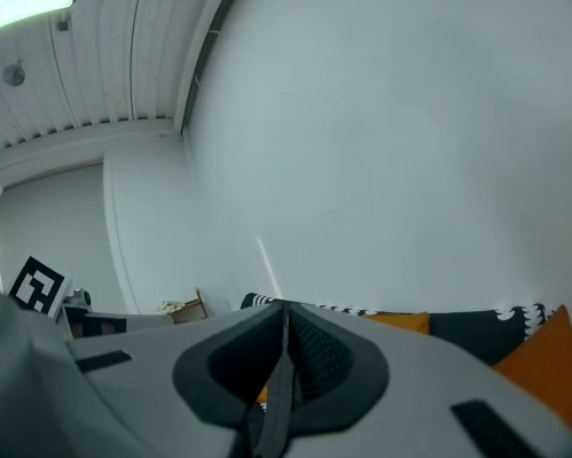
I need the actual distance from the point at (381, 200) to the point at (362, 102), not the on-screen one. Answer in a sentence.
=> The estimated distance from the point at (362, 102) to the point at (381, 200) is 11.5 inches.
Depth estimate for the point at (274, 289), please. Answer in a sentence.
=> Looking through the camera, the point at (274, 289) is about 40.9 inches away.
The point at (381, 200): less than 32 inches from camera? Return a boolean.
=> True
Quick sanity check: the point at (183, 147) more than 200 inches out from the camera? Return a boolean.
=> False
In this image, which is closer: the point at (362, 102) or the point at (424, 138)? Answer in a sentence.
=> Depth-wise, of the point at (362, 102) and the point at (424, 138), the nearer is the point at (424, 138).
